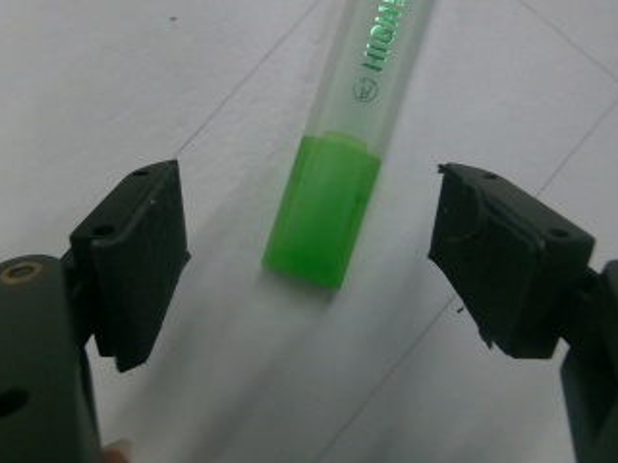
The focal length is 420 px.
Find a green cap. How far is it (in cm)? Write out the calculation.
Position in the image: (331, 180)
Opposite edges: (300, 276), (345, 137)
Span in the image = sqrt((345 - 300)^2 + (276 - 137)^2) = 146 px
Physical span ≈ 4.1 cm
Depth = focal length * physical span / span in the image = 420 * 4.1 / 146 = 11.8 cm
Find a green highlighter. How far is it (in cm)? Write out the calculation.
Position in the image: (342, 147)
Opposite edges: (309, 121), (385, 146)
Span in the image = sqrt((385 - 309)^2 + (146 - 121)^2) = 80 px
Physical span ≈ 2.3 cm
Depth = focal length * physical span / span in the image = 420 * 2.3 / 80 = 12.1 cm
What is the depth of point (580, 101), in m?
0.132
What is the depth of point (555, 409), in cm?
12.6
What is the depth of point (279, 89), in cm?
13.2
